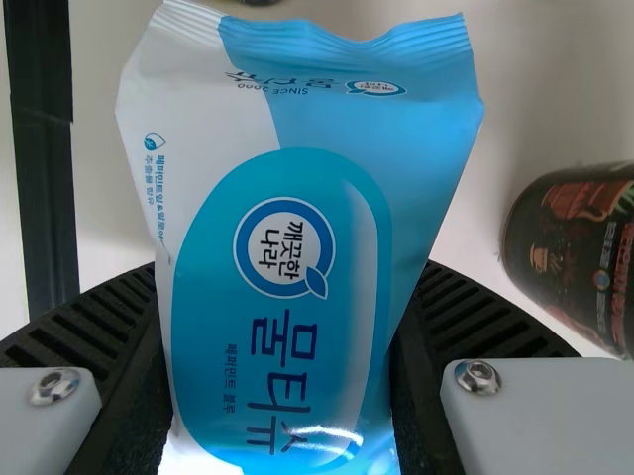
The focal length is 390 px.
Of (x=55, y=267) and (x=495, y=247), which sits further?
(x=495, y=247)

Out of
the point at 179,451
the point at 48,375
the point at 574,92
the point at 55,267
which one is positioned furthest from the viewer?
the point at 574,92

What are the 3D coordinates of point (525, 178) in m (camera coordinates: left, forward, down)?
(-0.091, 0.169, -0.025)

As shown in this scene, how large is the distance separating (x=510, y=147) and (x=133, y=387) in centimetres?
16.4

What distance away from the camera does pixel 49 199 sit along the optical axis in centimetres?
14.1

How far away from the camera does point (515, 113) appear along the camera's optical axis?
0.163m

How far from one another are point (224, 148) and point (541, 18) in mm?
158

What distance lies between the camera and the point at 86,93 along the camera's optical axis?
13.7 centimetres

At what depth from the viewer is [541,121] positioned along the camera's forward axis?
0.165m

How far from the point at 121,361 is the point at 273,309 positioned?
0.099ft

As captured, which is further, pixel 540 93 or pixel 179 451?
pixel 540 93

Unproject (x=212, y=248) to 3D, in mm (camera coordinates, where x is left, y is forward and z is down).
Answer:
(20, 73, 2)

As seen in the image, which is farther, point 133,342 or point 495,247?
point 495,247

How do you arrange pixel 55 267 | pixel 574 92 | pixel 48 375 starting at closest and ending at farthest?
pixel 48 375, pixel 55 267, pixel 574 92

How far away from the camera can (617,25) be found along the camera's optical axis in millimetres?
164

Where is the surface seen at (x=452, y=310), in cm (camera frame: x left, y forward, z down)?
(-3.0, 8.5, 1.6)

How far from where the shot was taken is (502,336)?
0.079 meters

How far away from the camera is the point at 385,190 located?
0.072 m

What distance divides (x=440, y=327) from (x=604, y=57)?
0.160 metres

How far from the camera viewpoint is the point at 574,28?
0.161 meters

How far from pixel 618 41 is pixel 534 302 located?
0.386 ft

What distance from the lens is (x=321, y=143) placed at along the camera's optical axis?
69 millimetres

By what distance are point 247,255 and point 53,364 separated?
1.58 inches
